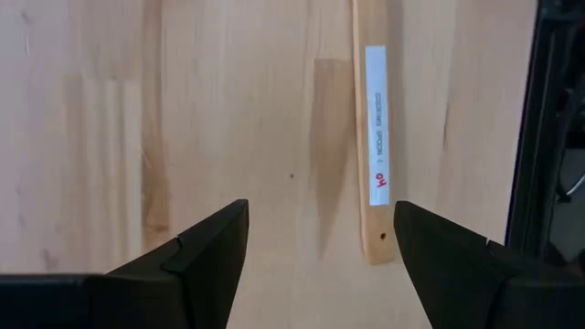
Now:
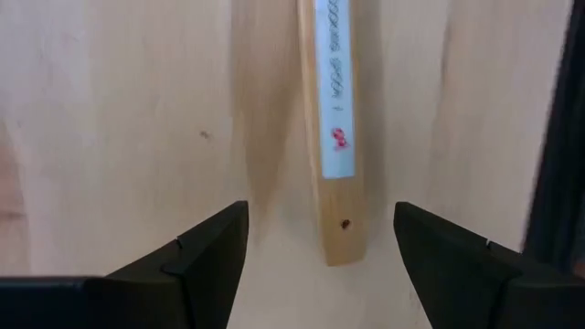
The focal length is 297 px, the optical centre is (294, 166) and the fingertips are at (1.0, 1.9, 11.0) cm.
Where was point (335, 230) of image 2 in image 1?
[376, 240]
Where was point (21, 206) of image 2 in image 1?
[167, 221]
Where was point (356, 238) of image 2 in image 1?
[390, 246]
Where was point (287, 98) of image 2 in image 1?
[346, 154]
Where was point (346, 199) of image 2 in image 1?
[384, 219]
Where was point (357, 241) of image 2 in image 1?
[391, 248]
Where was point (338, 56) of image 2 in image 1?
[381, 129]
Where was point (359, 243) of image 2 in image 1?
[392, 249]
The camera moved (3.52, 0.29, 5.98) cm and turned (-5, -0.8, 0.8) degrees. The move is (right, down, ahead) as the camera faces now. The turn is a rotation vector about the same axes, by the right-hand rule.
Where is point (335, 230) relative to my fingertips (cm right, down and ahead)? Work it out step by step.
In image 1: (376, 240)
Lens distortion: small
Corrected for the turn = (376, 240) rotated by (5, 0.8, -0.8) degrees = (380, 212)
Shift in x = 380 - 335 = 45 px
Pixels from centre = 380 - 294 = 86 px
Depth = (focal length * move right - pixels from centre * move ahead) / shift = (297 * 3.52 - 86 * 5.98) / 45 = (1045.44 - 514.28) / 45 = 531.16 / 45 = 11.8 cm
Right of the camera = (x - centre x) * depth / focal length = (335 - 294) * 11.8 / 297 = 1.6 cm
Down from the camera = (y - centre y) * depth / focal length = (230 - 166) * 11.8 / 297 = 2.5 cm
From the fingertips = (right, down, depth) - fingertips = (1.6, 2.5, 11.8) - (1.0, 1.9, 11.0) = (0.6, 0.6, 0.8) cm
Would the fingertips close on that exact spot? maybe
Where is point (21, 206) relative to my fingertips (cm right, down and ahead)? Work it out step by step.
In image 1: (167, 221)
Lens distortion: small
Corrected for the turn = (167, 221) rotated by (5, 0.8, -0.8) degrees = (174, 196)
Shift in x = 174 - 21 = 153 px
Pixels from centre = 174 - 294 = -120 px
Depth = (focal length * move right - pixels from centre * move ahead) / shift = (297 * 3.52 - (-120) * 5.98) / 153 = (1045.44 - (-717.6)) / 153 = 1763.04 / 153 = 11.5 cm
Right of the camera = (x - centre x) * depth / focal length = (21 - 294) * 11.5 / 297 = -10.6 cm
Down from the camera = (y - centre y) * depth / focal length = (206 - 166) * 11.5 / 297 = 1.5 cm
From the fingertips = (right, down, depth) - fingertips = (-10.6, 1.5, 11.5) - (1.0, 1.9, 11.0) = (-11.6, -0.4, 0.5) cm
Would the fingertips close on that exact spot? no
